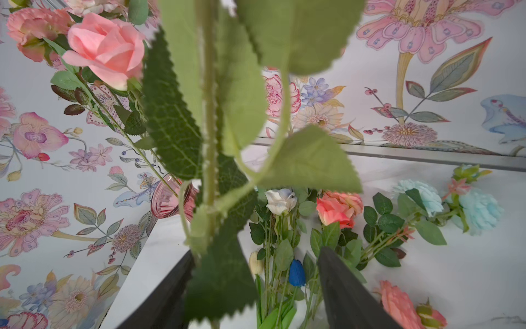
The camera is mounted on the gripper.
1. What's the horizontal offset of the pink vase from the tool tip in this view? Answer in a sentence.
The left/right gap between the gripper fingers and the pink vase measures 18.9cm to the left.
2. Tell me the distance from the viewpoint to the pink vase. Answer in a sentence.
The estimated depth of the pink vase from the camera is 37.5cm.
